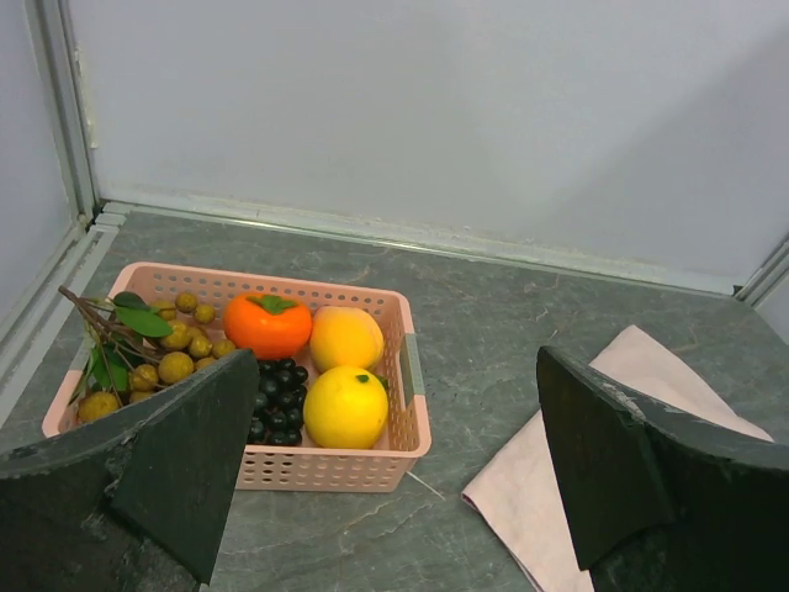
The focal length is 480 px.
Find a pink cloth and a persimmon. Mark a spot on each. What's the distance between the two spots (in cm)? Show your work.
Pink cloth: at (513, 492), depth ~ 46.9 cm
Persimmon: at (269, 326), depth ~ 46.7 cm
Offset across the image ~ 28.8 cm
Depth offset = 46.9 - 46.7 = 0.2 cm
Distance = sqrt(offset across the image**2 + depth offset**2) = sqrt(28.8**2 + 0.2**2) = 28.8 cm
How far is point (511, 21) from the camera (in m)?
0.61
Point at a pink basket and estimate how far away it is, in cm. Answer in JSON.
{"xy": [305, 468], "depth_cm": 40.1}
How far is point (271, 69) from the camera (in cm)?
62.2
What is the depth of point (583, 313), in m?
0.76
